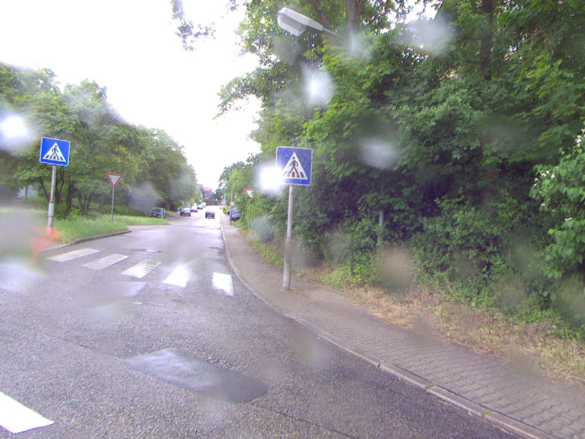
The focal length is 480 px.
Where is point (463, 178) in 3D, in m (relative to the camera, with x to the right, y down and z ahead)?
(3.94, -0.92, 10.65)

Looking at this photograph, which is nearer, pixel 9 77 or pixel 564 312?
pixel 564 312

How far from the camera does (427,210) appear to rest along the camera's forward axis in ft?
33.6

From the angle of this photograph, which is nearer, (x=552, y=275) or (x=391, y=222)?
(x=552, y=275)

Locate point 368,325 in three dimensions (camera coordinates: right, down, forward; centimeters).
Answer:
(125, 167, 762)

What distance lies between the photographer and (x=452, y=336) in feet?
23.2

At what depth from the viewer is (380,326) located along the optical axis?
7.67 meters

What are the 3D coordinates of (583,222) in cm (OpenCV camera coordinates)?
(384, 3, 591)

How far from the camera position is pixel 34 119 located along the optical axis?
18631mm

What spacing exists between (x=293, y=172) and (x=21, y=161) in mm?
13560

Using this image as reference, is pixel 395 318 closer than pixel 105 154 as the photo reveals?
Yes

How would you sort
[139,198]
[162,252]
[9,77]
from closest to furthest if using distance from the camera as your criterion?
[162,252], [9,77], [139,198]

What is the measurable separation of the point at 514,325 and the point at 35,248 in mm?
12601

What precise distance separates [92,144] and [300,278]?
46.3 feet

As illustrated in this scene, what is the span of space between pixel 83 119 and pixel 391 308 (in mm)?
16235

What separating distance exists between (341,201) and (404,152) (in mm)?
3626

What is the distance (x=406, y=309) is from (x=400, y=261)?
211 centimetres

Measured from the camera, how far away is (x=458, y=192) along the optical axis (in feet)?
33.6

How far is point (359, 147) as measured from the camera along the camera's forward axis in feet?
32.3

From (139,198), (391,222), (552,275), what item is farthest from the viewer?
(139,198)

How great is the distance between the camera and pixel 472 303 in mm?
8285

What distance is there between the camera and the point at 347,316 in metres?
8.36

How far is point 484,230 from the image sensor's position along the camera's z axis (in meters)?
8.11
